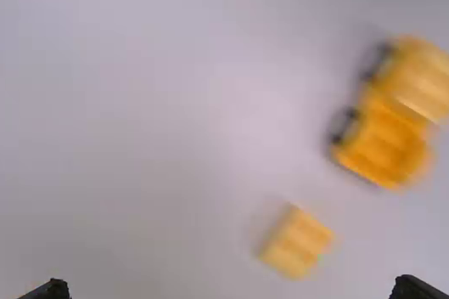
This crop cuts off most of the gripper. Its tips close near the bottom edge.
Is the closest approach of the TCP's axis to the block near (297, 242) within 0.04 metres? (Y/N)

N.

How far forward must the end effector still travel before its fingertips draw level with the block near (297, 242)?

116 millimetres.

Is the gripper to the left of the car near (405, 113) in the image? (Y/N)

Y.

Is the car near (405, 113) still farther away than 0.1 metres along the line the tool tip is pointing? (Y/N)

Y.

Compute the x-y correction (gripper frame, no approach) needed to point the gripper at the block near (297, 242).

Right 46 millimetres, down 70 millimetres.

